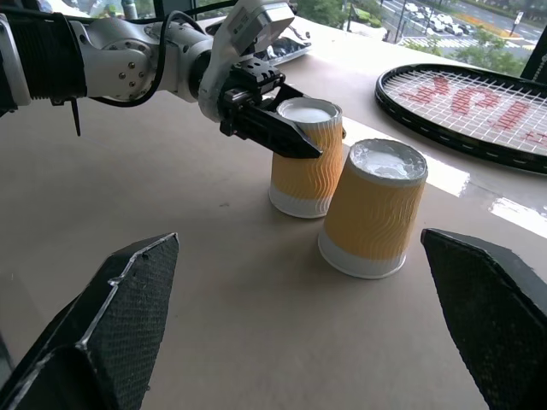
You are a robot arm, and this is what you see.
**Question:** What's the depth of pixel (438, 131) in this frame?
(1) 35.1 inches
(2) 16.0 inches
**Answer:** (2) 16.0 inches

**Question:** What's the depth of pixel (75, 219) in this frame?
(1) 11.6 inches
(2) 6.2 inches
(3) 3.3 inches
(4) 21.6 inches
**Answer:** (1) 11.6 inches

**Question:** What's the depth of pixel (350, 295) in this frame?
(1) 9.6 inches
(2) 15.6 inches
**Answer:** (1) 9.6 inches

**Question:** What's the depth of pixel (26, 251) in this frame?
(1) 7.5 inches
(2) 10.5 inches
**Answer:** (2) 10.5 inches

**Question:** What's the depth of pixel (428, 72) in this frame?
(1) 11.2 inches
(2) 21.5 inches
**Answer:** (2) 21.5 inches

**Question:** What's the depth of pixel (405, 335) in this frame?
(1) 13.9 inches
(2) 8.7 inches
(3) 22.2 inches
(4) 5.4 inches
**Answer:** (2) 8.7 inches

